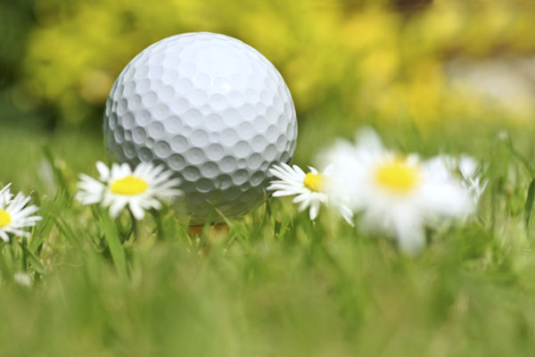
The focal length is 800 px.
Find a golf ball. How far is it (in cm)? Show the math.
Position in the image: (203, 120)
Opposite edges: (127, 66), (269, 166)
Apparent size = sqrt((269 - 127)**2 + (166 - 66)**2) = 174 px
Physical size ~ 3.9 cm
Depth = focal length * physical size / apparent size = 800 * 3.9 / 174 = 17.9 cm
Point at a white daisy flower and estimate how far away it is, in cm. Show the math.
Position in the image: (394, 188)
Opposite edges: (325, 156), (464, 215)
Apparent size = sqrt((464 - 325)**2 + (215 - 156)**2) = 151 px
Physical size ~ 2.6 cm
Depth = focal length * physical size / apparent size = 800 * 2.6 / 151 = 13.8 cm
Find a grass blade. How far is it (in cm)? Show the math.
Position in the image: (114, 244)
Opposite edges: (103, 212), (125, 276)
Apparent size = sqrt((125 - 103)**2 + (276 - 212)**2) = 68 px
Physical size ~ 1.3 cm
Depth = focal length * physical size / apparent size = 800 * 1.3 / 68 = 15.3 cm
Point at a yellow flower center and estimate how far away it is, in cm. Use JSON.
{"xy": [397, 176], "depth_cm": 13.4}
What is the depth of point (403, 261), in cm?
14.1
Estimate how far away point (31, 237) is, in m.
0.167
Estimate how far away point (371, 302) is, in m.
0.134
